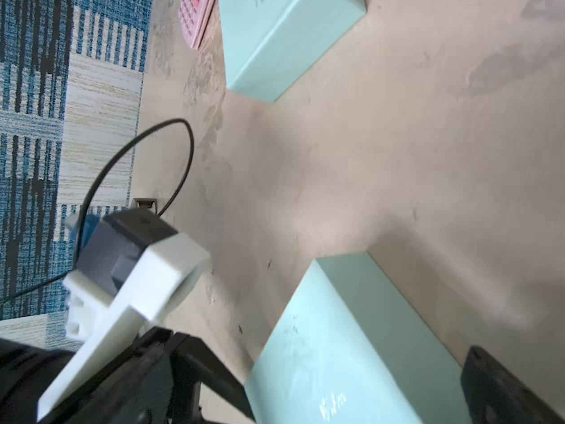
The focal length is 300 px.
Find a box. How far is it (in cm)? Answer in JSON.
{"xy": [355, 382], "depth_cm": 11.2}
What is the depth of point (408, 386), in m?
0.102
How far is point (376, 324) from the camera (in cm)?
11.9
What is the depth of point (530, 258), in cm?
10.5
